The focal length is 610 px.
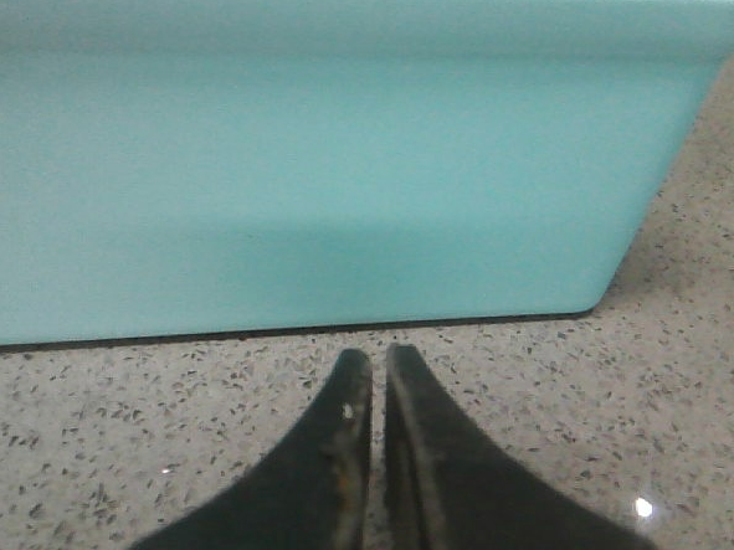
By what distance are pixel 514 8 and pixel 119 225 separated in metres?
0.103

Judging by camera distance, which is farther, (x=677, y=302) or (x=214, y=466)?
(x=677, y=302)

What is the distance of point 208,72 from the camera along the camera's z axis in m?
0.126

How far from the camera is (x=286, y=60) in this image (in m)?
0.126

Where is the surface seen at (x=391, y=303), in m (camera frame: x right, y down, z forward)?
(0.007, 0.009, 0.184)

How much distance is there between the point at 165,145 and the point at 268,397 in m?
0.074

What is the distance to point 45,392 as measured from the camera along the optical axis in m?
0.169

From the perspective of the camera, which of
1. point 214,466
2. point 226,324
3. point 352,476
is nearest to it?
point 352,476

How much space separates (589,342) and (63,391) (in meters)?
0.154

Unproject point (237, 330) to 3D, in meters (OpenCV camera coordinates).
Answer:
(-0.038, 0.017, 0.184)

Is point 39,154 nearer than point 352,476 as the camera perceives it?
No

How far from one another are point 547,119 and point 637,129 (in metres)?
0.025

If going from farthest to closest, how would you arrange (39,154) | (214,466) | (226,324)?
(226,324) → (214,466) → (39,154)

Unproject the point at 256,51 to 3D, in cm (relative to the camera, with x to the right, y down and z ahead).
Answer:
(-2.3, -4.6, 12.4)

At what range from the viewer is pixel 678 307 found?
0.211 metres

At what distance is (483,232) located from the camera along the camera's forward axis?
168 mm

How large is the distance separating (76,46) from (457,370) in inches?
5.00

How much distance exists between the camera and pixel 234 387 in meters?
0.173

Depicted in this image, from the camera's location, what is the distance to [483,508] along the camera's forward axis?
2.45 inches

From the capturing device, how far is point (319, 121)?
0.137m

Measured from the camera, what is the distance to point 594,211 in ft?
0.550

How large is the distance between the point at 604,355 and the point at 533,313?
24 millimetres

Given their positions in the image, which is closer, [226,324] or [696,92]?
[696,92]
